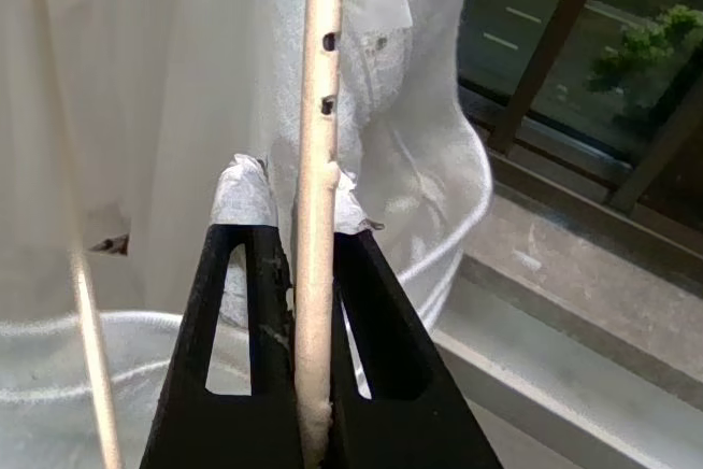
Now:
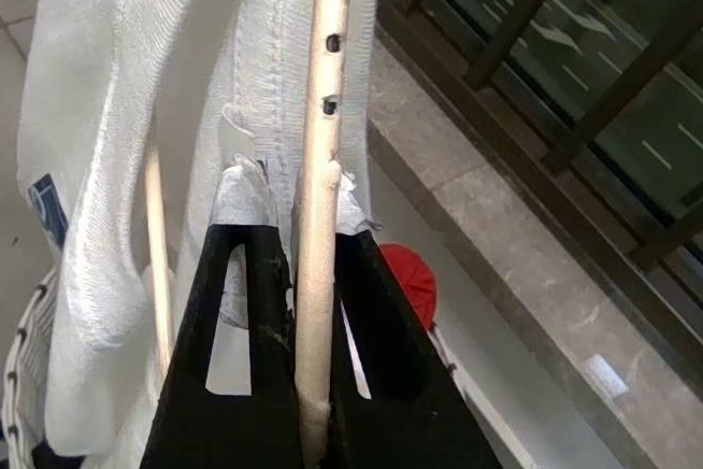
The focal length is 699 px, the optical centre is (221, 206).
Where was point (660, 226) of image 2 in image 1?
[501, 107]
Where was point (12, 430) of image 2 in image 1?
out of view
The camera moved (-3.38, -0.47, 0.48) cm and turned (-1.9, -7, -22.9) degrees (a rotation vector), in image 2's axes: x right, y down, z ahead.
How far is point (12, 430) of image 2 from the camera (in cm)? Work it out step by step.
Match in image 1: out of view, so can't triangulate
Estimated depth: about 51.4 cm
